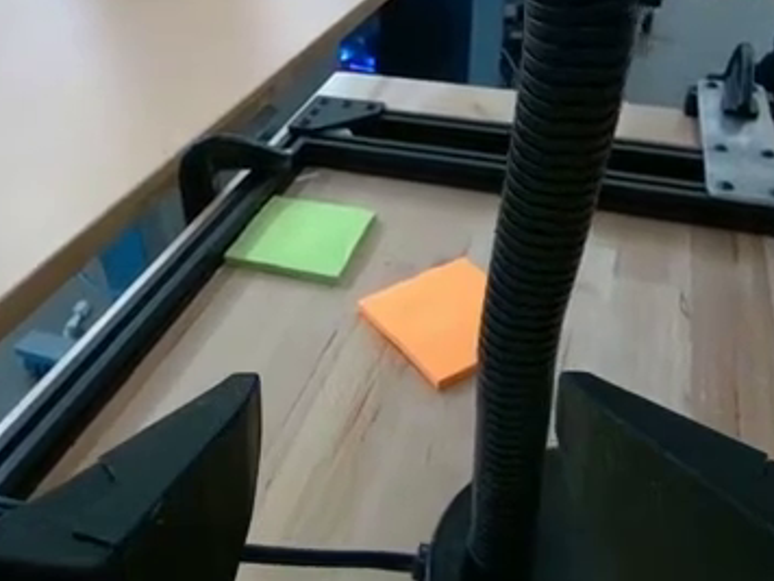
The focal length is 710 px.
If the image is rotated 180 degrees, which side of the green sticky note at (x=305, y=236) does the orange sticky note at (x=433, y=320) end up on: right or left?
left

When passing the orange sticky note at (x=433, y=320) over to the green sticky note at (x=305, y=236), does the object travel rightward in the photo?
no

